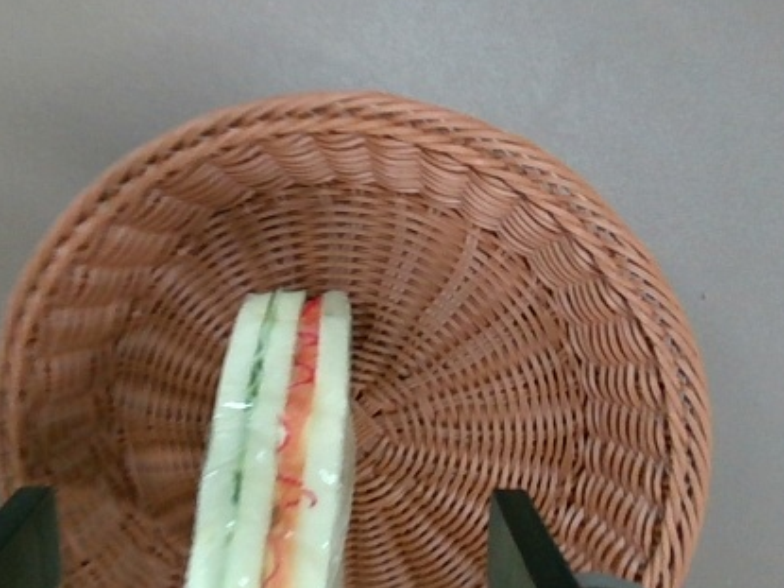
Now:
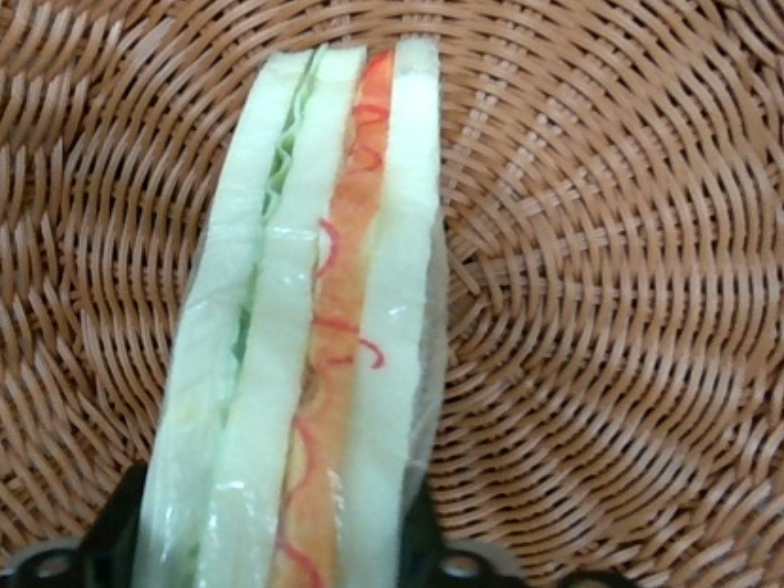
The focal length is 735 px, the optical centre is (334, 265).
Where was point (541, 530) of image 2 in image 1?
[436, 581]
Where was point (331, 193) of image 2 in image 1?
[285, 400]
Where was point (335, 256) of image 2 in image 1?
[288, 440]
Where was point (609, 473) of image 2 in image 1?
[476, 543]
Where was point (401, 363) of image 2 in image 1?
[326, 503]
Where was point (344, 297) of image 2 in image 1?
[294, 464]
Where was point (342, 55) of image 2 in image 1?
[290, 299]
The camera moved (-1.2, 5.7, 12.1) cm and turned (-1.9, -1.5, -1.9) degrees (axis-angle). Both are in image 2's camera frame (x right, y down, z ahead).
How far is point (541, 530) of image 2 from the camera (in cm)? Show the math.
Same point in image 1: (436, 581)
Lens distortion: small
With the camera's turn undone = (436, 581) rotated by (1.9, 1.5, 1.9) degrees = (444, 557)
Disparity in x = 444 - 541 = -97 px
Pixels from centre = 444 - 334 = 110 px
Depth = (focal length × move right - pixels from centre × move ahead) / disparity = (735 × (-1.2) - 110 × 12.1) / (-97) = (-882 - 1331) / (-97) = -2213 / (-97) = 22.8 cm
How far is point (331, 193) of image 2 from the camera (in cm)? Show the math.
Same point in image 1: (285, 400)
Lens distortion: small
With the camera's turn undone = (285, 400) rotated by (1.9, 1.5, 1.9) degrees = (300, 373)
Disparity in y = 373 - 193 = 180 px
Pixels from centre = 373 - 265 = 108 px
Depth = (focal length × move down - pixels from centre × move ahead) / disparity = (735 × 5.7 - 108 × 12.1) / 180 = (4189.5 - 1306.8) / 180 = 2882.7 / 180 = 16.0 cm
